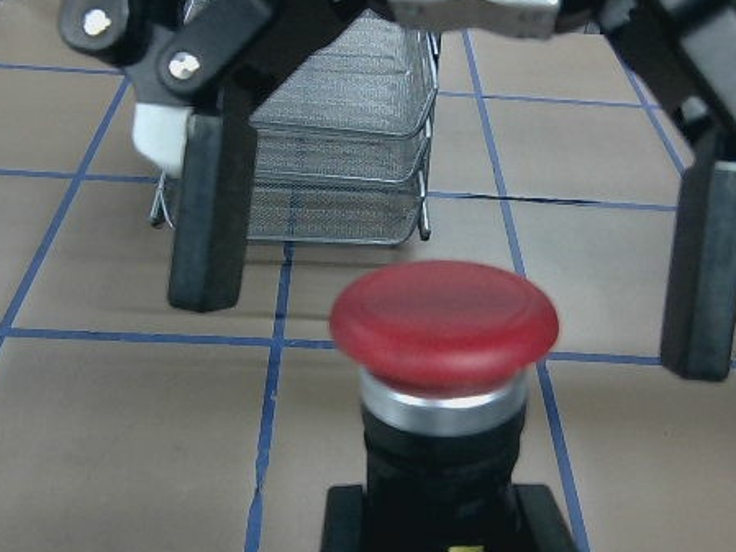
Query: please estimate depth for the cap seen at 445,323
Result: About 4.8 inches.
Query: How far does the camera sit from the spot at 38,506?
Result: About 21.8 inches.
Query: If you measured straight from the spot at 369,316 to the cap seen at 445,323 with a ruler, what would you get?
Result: About 0.5 inches.
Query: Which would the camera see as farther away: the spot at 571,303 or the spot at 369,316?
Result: The spot at 571,303.
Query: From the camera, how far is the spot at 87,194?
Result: About 32.4 inches.
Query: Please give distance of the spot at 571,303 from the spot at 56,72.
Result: About 28.8 inches.
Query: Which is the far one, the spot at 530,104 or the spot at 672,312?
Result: The spot at 530,104.
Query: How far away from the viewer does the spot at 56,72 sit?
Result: About 39.8 inches.
